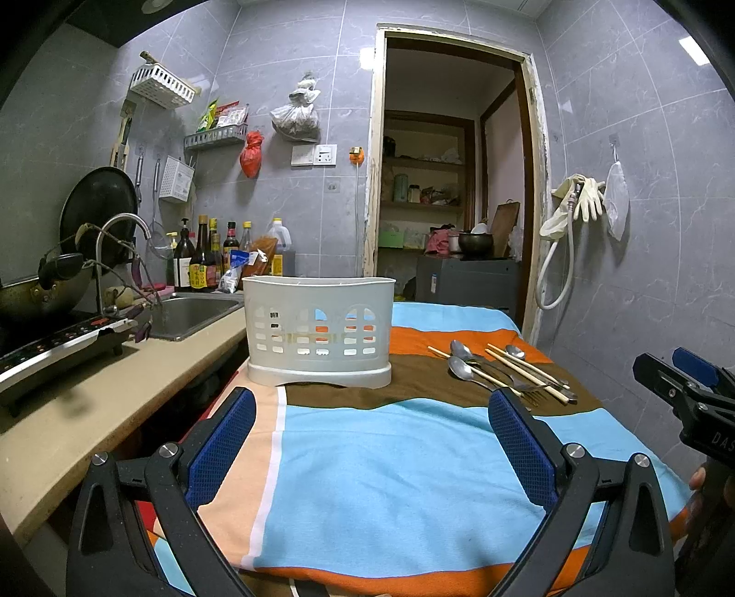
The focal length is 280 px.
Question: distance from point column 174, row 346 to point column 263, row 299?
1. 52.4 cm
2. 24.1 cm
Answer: 2. 24.1 cm

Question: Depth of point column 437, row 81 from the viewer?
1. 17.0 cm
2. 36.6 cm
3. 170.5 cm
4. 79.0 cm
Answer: 3. 170.5 cm

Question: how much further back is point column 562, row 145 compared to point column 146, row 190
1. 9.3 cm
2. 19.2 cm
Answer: 2. 19.2 cm

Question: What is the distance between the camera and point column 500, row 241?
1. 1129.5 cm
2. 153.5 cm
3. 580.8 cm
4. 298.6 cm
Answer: 2. 153.5 cm

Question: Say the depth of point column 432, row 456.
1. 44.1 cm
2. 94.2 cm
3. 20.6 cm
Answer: 3. 20.6 cm

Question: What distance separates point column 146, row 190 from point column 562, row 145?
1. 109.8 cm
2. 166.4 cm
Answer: 2. 166.4 cm

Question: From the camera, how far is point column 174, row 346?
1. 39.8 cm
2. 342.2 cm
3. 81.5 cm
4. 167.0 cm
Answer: 1. 39.8 cm

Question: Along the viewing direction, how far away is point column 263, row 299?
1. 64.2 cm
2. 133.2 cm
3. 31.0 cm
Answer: 3. 31.0 cm

